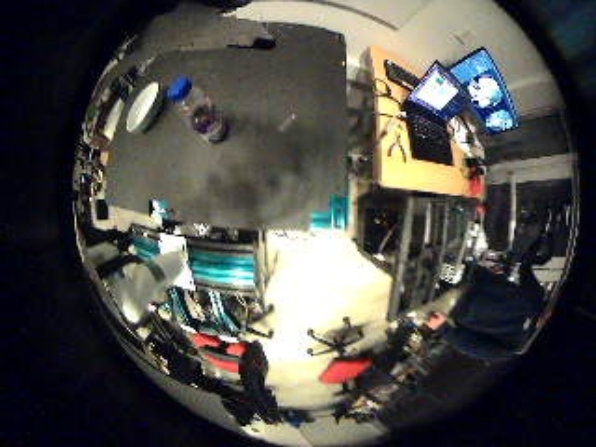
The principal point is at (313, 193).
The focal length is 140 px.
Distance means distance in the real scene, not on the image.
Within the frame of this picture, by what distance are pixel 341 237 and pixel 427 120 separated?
1365 mm

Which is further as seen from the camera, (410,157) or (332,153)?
(410,157)

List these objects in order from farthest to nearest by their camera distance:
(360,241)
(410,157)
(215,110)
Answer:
(360,241) → (410,157) → (215,110)

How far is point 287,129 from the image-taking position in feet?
1.198

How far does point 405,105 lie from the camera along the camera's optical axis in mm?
548

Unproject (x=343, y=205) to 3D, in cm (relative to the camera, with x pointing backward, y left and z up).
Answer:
(-41.2, -6.1, -4.9)

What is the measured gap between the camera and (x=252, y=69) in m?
0.350

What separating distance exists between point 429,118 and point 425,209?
0.518m

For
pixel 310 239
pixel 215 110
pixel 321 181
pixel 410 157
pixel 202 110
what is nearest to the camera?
pixel 202 110

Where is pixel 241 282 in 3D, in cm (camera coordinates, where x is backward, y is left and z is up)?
(-39.0, 28.0, -31.9)

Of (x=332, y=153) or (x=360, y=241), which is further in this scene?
(x=360, y=241)

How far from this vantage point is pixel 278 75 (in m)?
0.372

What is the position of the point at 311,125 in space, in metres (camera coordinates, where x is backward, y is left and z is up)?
(-0.385, 0.031, 0.179)

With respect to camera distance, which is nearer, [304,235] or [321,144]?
[321,144]

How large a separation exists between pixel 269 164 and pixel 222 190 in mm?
136

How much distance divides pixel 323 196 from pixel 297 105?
0.276 metres

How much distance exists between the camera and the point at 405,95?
576mm

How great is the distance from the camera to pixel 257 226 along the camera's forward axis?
0.326 m

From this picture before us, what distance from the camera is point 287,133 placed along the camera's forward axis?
364mm

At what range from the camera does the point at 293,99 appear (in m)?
0.377

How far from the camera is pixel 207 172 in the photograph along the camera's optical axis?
301 millimetres

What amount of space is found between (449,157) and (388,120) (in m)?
0.484

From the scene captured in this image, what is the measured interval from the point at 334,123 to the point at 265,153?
217 millimetres
